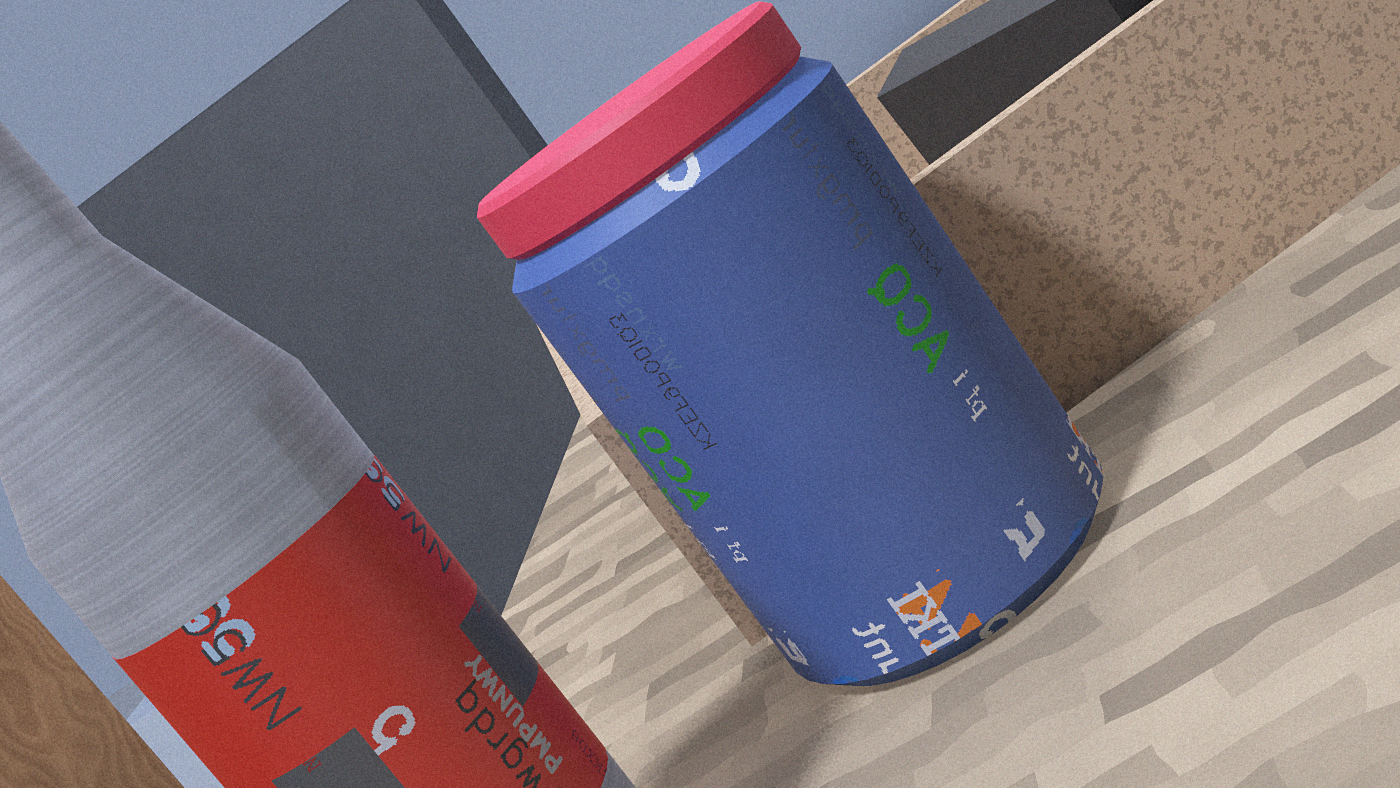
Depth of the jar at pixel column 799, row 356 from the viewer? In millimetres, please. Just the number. 346
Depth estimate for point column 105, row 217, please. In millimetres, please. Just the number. 2648
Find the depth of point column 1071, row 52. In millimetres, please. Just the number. 515
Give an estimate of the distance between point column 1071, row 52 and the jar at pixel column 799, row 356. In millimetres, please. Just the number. 216
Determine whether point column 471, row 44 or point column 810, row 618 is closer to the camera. point column 810, row 618
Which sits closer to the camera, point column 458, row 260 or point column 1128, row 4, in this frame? point column 1128, row 4
